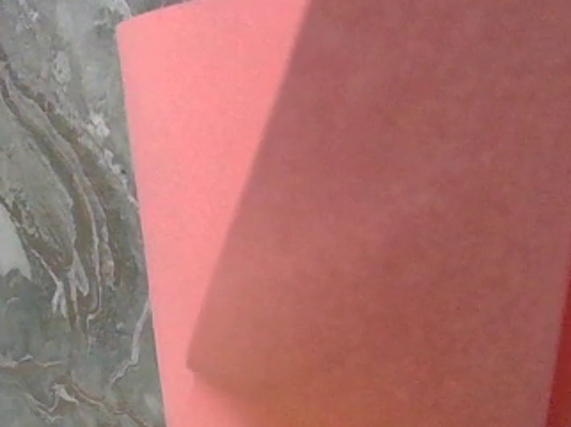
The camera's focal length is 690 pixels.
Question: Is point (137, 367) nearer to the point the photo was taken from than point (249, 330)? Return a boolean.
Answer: False

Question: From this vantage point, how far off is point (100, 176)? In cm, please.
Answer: 11.8 centimeters

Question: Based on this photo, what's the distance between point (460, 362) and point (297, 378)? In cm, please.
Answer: 2.2 centimeters

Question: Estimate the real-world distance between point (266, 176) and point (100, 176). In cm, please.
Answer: 4.9 centimeters

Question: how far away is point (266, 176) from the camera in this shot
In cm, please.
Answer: 7.9 centimeters

